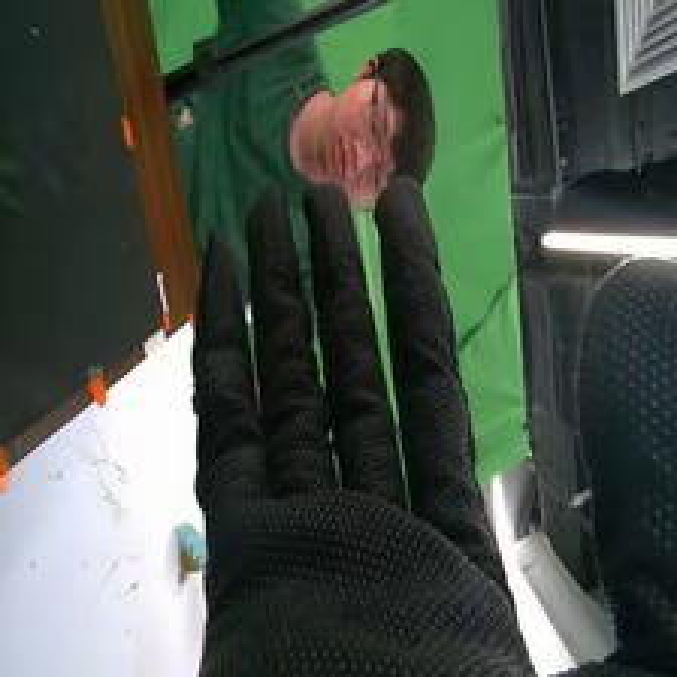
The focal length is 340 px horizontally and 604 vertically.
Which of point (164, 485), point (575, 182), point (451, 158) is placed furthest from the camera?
point (575, 182)

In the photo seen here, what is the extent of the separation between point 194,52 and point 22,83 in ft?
0.885

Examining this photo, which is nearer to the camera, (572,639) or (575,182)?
(575,182)

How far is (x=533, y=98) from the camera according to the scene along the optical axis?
2332 millimetres

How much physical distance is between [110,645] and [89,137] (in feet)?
0.707

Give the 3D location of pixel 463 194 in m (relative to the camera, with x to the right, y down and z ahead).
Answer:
(0.490, -0.320, 1.368)

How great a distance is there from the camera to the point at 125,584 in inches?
9.28

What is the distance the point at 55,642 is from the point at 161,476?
0.122 meters

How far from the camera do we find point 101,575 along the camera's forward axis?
216 mm

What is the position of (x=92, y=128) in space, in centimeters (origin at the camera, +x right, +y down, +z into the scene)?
(-20.4, -9.6, 27.6)

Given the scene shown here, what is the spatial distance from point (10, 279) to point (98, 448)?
7.7 cm

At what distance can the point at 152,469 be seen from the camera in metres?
0.289

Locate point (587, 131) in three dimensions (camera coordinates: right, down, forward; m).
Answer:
(1.459, -0.684, 2.008)

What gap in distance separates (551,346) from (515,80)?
1140 millimetres

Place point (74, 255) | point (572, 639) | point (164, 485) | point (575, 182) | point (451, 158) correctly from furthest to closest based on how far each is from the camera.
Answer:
point (572, 639) → point (575, 182) → point (451, 158) → point (164, 485) → point (74, 255)

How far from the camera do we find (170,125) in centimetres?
45.1

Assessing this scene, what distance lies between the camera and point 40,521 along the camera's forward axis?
7.13 inches

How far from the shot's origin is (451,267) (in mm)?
1406

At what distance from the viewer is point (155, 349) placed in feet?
1.057

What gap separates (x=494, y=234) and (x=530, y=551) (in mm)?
2888

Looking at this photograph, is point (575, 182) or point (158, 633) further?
point (575, 182)

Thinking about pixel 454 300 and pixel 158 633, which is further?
pixel 454 300

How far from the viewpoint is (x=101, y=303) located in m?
0.256
